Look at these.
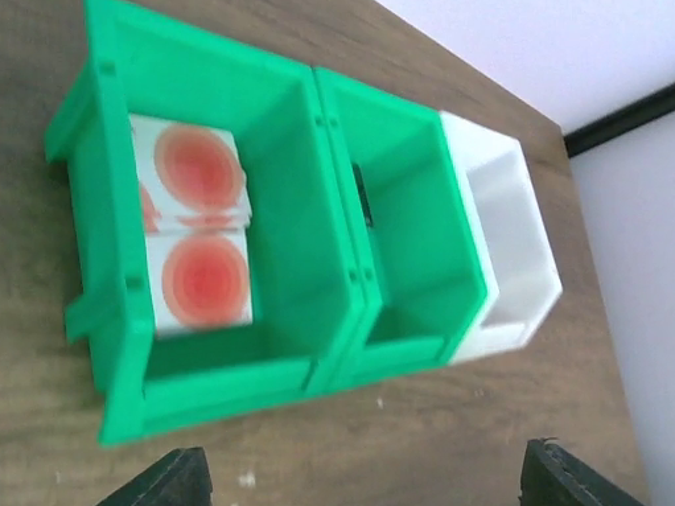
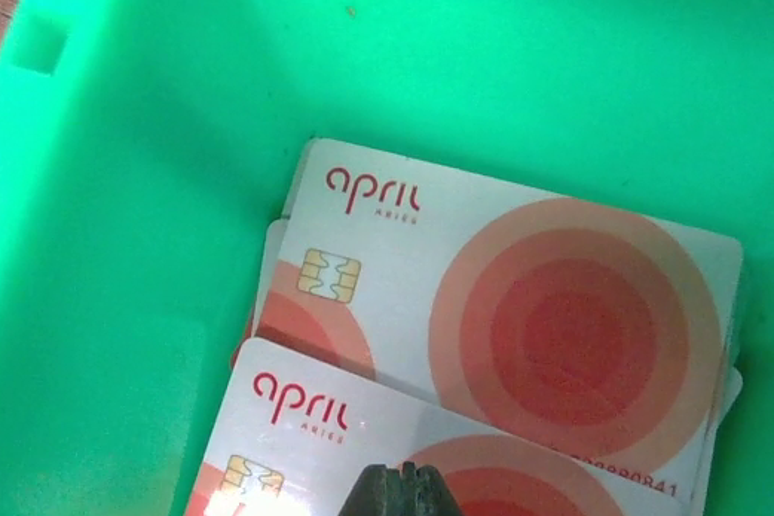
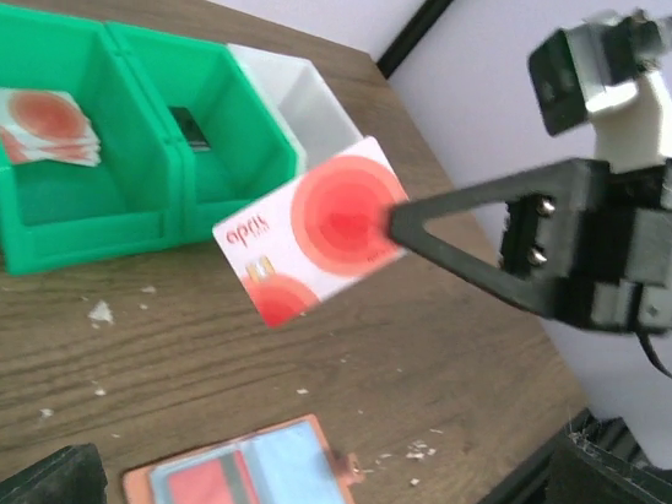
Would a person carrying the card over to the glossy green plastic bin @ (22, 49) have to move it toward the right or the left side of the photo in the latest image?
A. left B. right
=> A
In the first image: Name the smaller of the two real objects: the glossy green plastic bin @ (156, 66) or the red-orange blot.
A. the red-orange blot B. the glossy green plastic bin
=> A
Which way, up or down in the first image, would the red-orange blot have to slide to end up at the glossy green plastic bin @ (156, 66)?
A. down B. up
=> B
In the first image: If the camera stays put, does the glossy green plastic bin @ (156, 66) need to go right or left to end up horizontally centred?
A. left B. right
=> B
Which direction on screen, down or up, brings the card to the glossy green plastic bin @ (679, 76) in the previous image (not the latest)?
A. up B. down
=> A
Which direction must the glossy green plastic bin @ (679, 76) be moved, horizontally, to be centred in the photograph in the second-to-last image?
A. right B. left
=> B
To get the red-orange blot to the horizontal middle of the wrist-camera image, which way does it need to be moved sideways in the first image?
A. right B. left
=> A
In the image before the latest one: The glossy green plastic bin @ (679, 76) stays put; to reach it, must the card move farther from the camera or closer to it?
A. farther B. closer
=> B
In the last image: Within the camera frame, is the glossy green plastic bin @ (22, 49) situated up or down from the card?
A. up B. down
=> A
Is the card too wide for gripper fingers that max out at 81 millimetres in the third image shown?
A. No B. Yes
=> A
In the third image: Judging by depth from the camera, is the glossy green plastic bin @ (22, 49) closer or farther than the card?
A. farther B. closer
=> A
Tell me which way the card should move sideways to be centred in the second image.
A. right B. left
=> B
